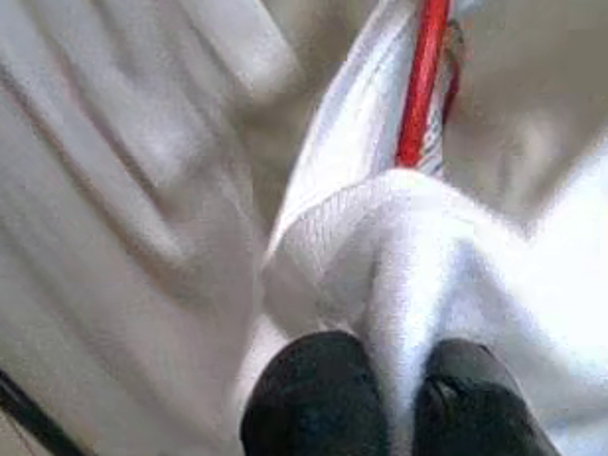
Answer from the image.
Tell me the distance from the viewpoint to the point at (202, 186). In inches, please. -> 20.3 in
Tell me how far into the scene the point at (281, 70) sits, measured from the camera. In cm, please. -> 44.1 cm
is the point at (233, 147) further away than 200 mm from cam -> yes
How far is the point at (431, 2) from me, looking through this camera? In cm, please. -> 12.0 cm
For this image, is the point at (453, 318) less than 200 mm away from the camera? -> yes
